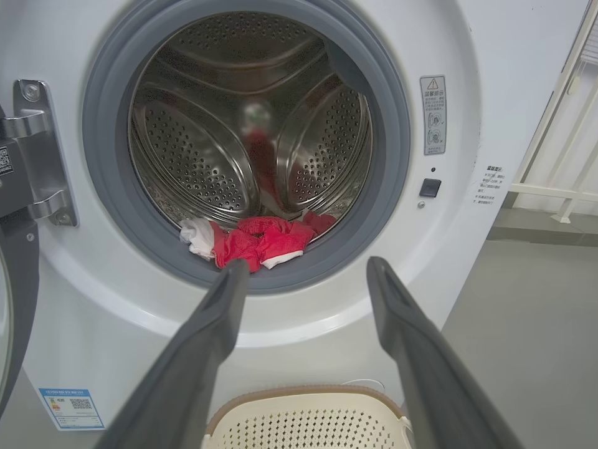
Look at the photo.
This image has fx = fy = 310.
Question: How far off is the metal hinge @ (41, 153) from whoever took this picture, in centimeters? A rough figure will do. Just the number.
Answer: 28

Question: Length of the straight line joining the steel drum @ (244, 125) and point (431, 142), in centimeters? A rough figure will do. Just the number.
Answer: 42

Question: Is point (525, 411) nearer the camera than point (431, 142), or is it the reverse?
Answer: point (431, 142)

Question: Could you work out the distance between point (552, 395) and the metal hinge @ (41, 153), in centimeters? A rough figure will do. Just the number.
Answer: 103

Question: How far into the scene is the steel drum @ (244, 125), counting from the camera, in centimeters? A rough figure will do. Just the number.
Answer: 65

